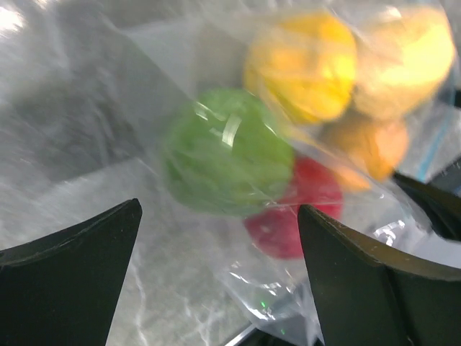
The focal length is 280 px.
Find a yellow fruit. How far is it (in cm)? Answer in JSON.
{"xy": [300, 65], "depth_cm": 15.8}
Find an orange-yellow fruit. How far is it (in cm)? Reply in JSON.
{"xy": [375, 145], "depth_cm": 21.0}
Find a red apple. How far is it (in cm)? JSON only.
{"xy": [272, 228], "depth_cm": 20.2}
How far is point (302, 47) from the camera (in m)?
0.159
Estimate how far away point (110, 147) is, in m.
0.172
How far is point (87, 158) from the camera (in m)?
0.168
